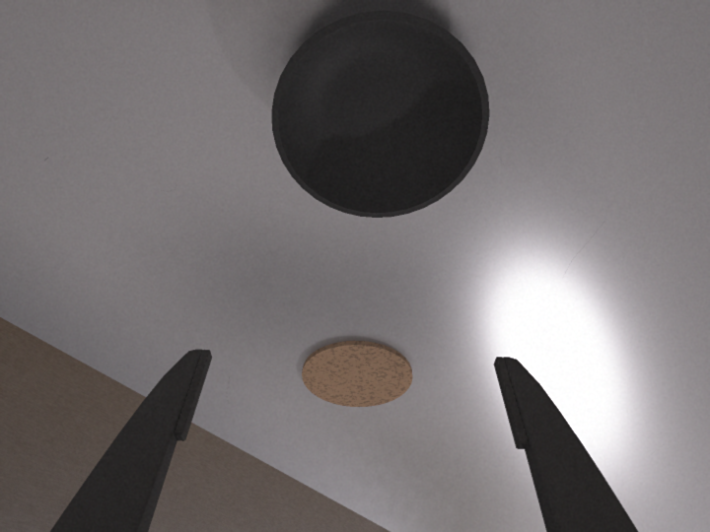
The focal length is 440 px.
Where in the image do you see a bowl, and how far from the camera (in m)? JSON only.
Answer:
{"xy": [380, 113], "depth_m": 0.209}

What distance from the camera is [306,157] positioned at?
215 mm

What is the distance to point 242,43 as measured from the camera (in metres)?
0.193

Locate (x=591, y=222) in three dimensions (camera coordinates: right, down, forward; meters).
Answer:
(0.135, -0.025, 0.254)

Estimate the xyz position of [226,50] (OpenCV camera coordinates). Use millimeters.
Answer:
(-57, -95, 195)

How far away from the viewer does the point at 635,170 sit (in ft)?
0.758

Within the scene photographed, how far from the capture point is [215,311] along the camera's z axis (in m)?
0.316

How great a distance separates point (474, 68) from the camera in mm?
176

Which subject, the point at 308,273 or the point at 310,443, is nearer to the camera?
the point at 308,273

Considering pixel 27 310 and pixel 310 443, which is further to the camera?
pixel 310 443

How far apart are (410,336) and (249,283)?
0.405 feet

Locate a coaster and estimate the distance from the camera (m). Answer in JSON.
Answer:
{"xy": [357, 373], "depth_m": 0.357}

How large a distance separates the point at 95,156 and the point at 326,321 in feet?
0.575

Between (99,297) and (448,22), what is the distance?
0.278m

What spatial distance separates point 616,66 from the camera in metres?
0.196

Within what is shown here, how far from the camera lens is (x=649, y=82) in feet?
0.657

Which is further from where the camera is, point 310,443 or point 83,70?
point 310,443

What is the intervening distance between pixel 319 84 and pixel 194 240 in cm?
12.8

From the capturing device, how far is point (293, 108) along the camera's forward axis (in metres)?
0.199
